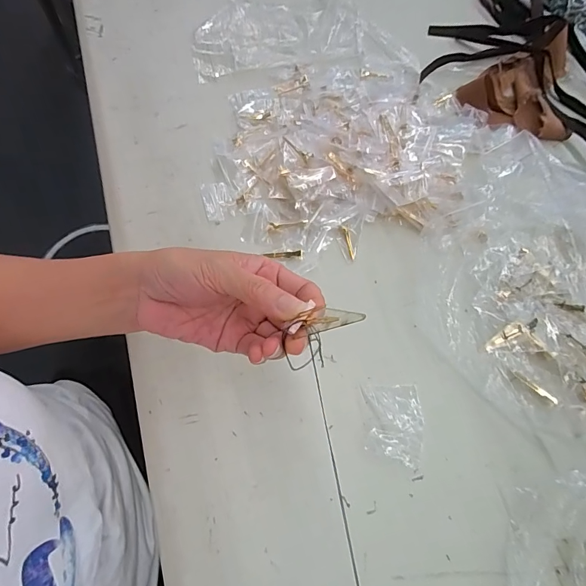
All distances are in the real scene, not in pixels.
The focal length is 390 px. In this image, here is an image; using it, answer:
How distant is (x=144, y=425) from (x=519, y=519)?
1.034 feet

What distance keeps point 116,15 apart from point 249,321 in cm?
58.4

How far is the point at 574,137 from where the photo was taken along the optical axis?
1.586 feet

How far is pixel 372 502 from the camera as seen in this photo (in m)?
0.314

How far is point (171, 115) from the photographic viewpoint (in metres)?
0.494

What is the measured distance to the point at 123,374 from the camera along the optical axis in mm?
499

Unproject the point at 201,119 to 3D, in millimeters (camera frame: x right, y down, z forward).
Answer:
(-116, -219, 489)

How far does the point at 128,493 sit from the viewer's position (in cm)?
36.3

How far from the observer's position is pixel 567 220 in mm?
414

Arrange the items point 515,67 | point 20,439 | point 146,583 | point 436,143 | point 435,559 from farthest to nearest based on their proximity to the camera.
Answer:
point 515,67
point 436,143
point 146,583
point 435,559
point 20,439

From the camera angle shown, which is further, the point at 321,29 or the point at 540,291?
the point at 321,29

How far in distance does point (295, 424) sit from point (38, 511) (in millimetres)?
190

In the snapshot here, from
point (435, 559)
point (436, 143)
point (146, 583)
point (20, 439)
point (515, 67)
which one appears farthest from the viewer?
point (515, 67)

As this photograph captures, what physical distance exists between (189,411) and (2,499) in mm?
150

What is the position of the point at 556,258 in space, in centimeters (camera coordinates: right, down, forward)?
(26.9, -3.5, 40.3)

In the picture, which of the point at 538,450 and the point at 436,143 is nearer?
the point at 538,450

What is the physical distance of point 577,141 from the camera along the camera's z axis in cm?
48.0

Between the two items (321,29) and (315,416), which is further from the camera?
(321,29)

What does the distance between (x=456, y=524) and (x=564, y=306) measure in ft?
0.729

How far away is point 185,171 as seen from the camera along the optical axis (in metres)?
0.453

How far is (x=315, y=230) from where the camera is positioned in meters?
0.411

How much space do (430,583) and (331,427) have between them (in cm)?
13.1

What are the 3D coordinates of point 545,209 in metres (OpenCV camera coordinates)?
(0.267, -0.088, 0.417)
